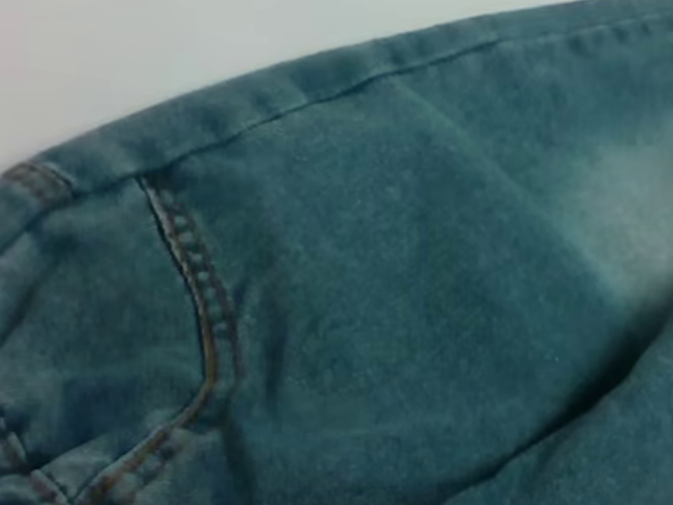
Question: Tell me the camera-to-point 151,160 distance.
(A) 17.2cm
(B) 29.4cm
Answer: B

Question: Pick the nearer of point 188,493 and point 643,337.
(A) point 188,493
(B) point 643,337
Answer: A

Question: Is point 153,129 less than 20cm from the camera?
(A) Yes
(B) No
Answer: B

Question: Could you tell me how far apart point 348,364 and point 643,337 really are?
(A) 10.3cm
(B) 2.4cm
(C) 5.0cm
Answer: A

